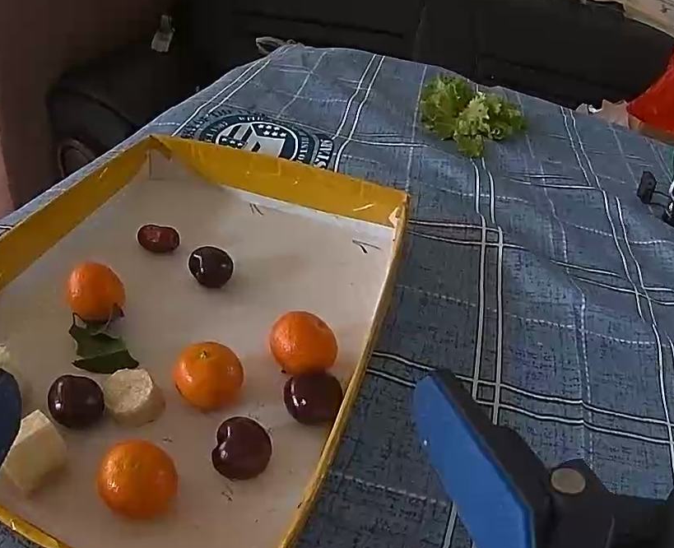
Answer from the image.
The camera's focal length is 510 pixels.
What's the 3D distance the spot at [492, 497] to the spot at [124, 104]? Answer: 1400 mm
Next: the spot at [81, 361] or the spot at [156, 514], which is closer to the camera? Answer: the spot at [156, 514]
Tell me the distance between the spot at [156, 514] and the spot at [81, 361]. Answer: 100 mm
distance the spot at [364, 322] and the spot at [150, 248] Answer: 156 mm
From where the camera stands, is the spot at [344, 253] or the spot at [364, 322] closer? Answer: the spot at [364, 322]
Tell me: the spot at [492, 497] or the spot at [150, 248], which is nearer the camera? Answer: the spot at [492, 497]
